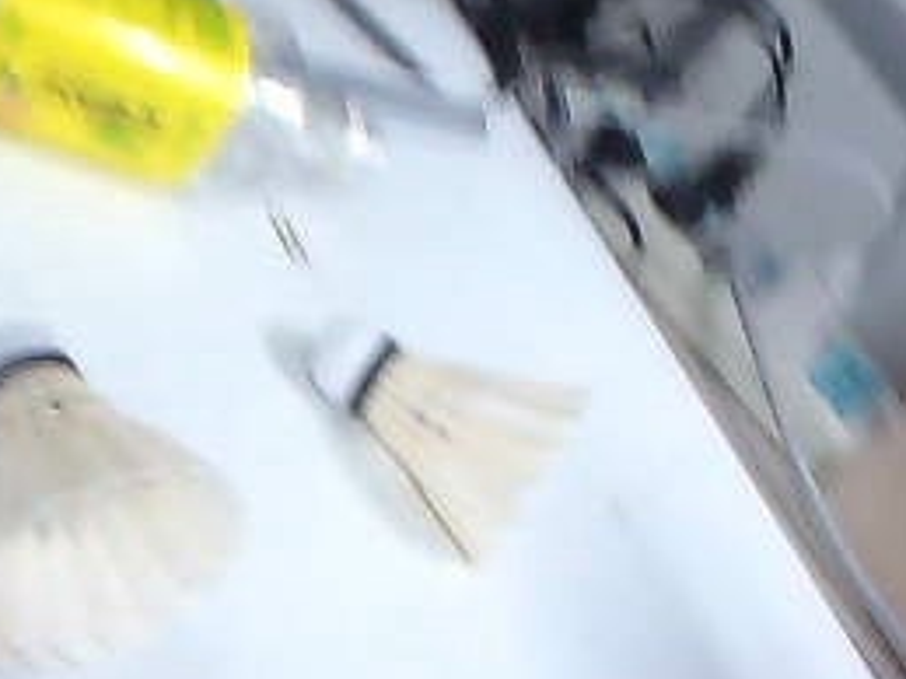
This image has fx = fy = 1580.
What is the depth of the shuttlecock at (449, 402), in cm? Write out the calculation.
Actual size: about 6.9 cm
Edge pixels: (381, 334), (529, 482)
Apparent size = sqrt((529 - 381)^2 + (482 - 334)^2) = 209 px
Depth = focal length * actual size / apparent size = 1580 * 6.9 / 209 = 52.2 cm
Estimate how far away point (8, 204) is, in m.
0.468
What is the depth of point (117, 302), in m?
0.469
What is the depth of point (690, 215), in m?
0.831
